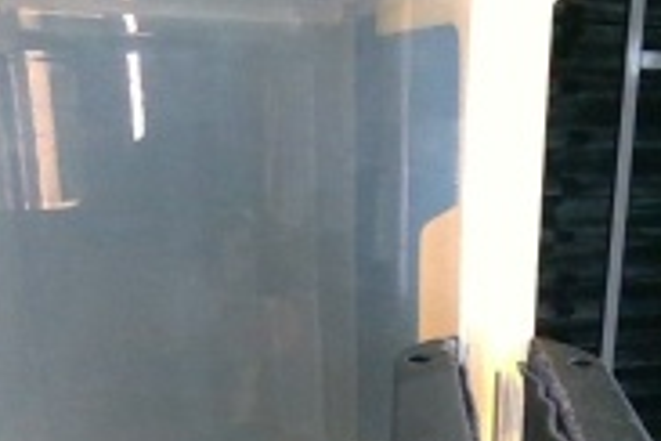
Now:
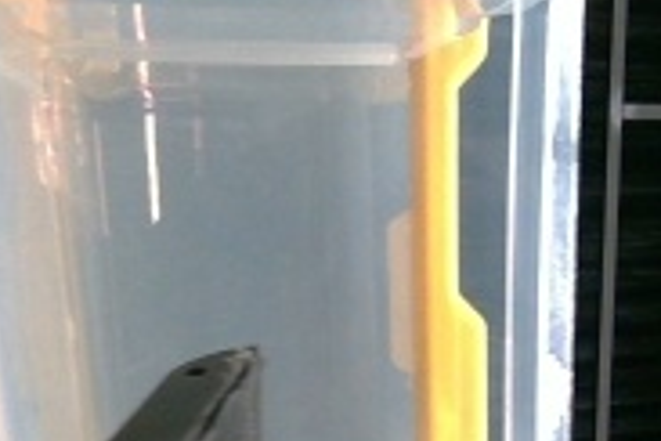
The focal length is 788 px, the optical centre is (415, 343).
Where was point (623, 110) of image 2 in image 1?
[640, 58]
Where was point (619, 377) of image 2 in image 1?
[623, 338]
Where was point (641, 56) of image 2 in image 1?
out of view
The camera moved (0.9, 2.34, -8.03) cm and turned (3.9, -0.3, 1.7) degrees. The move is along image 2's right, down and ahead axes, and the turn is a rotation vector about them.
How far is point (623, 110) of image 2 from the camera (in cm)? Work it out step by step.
In image 1: (640, 58)
Lens distortion: small
With the camera's turn undone = (640, 58) rotated by (-3.9, 0.3, -1.7) degrees = (632, 111)
Parallax in x = 632 − 623 = 9 px, too small to triangulate
Depth ≈ 246.8 cm
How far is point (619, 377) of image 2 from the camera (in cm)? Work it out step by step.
In image 1: (623, 338)
Lens distortion: small
With the camera's turn undone = (623, 338) rotated by (-3.9, 0.3, -1.7) degrees = (628, 385)
Parallax in x = 628 − 619 = 9 px, too small to triangulate
Depth ≈ 251.9 cm
